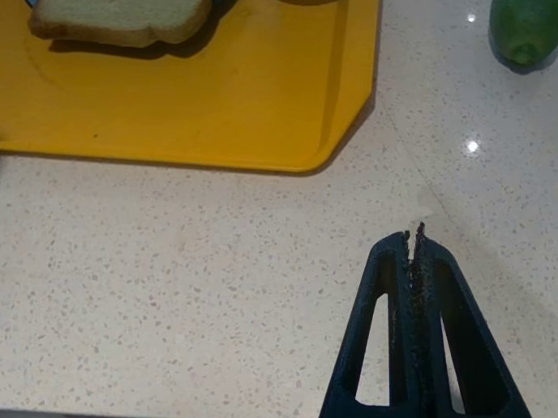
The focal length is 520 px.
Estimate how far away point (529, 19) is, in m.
0.402
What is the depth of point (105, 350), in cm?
34.7
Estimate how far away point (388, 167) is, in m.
0.409
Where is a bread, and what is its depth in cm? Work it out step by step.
Position in the image: (134, 16)
Edges: (31, 16), (207, 16)
Span in the image = 207 - 31 = 176 px
Real span: about 13.7 cm
Distance = focal length * real span / span in the image = 520 * 13.7 / 176 = 40.5 cm
